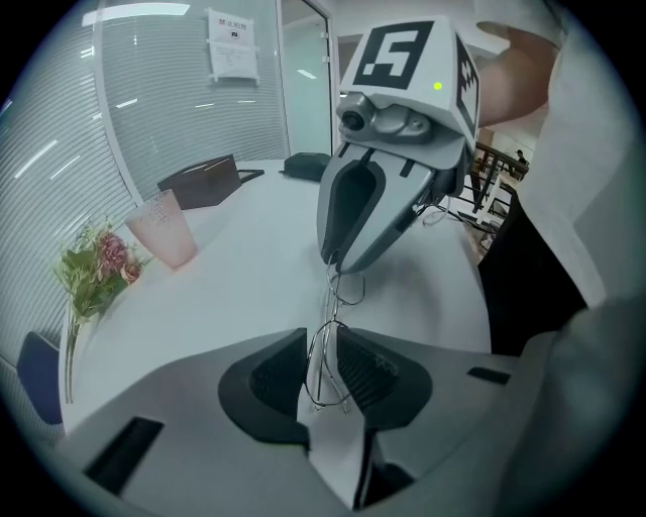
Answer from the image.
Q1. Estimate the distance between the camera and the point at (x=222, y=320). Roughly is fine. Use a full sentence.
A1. The camera is separated from the point at (x=222, y=320) by 127 millimeters.

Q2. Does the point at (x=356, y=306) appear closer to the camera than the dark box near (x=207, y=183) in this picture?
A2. yes

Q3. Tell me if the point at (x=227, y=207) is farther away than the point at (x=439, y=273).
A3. yes

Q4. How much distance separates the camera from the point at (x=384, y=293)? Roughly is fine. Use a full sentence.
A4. The image puts the point at (x=384, y=293) at a depth of 145 millimeters.

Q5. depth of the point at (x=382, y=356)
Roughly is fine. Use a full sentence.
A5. The depth of the point at (x=382, y=356) is 61 millimeters.

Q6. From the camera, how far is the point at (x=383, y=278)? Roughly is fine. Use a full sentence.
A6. As far as I can tell, the point at (x=383, y=278) is 158 millimeters from the camera.

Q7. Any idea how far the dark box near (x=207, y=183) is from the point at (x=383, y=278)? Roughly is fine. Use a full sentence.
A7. The segment joining the dark box near (x=207, y=183) and the point at (x=383, y=278) has a length of 396 millimeters.

